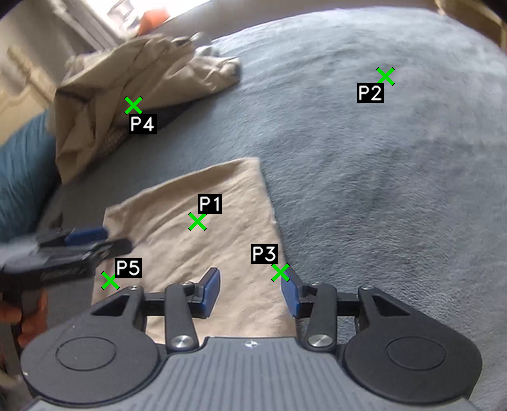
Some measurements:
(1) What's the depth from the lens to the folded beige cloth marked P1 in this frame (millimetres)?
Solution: 231 mm, roughly.
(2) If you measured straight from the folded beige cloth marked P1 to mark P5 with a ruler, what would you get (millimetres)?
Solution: ~135 mm
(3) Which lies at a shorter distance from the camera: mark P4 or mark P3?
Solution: I'd say mark P3.
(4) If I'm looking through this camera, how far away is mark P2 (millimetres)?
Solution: I'd say 269 mm.
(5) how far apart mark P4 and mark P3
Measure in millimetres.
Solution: roughly 466 mm
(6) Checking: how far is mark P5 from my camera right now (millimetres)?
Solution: Roughly 240 mm from the viewpoint.
